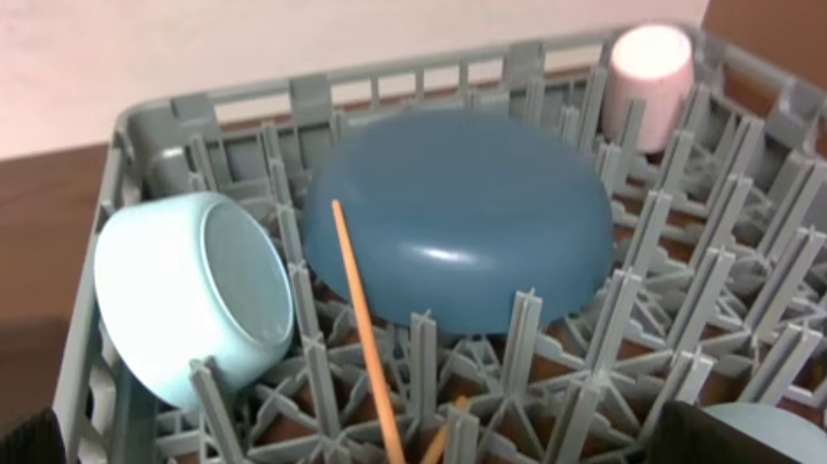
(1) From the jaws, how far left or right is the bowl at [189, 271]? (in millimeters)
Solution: left: 81
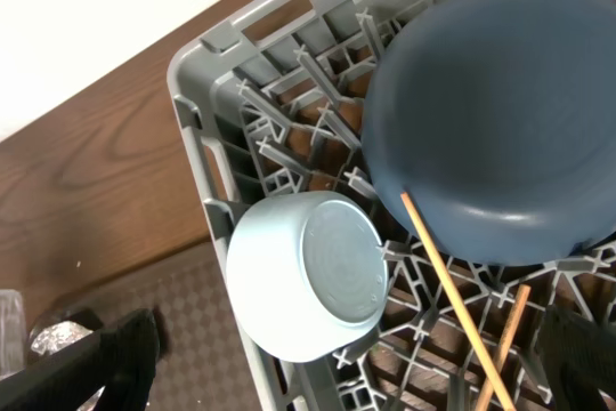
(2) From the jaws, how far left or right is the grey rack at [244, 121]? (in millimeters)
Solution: left: 110
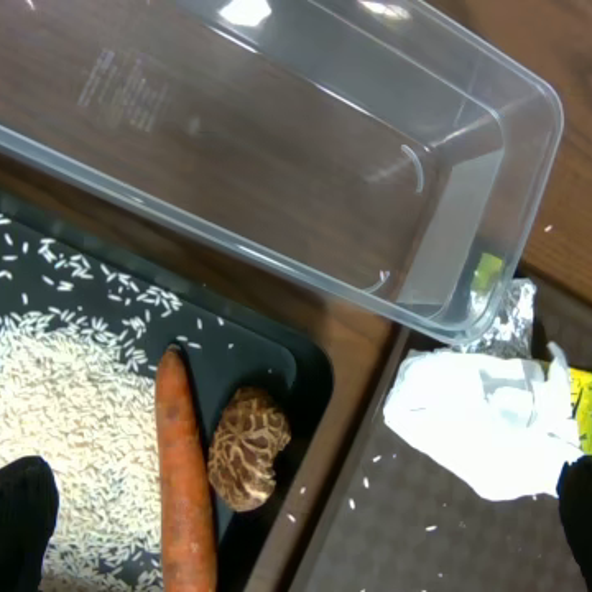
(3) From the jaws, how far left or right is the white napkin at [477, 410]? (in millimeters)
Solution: right: 97
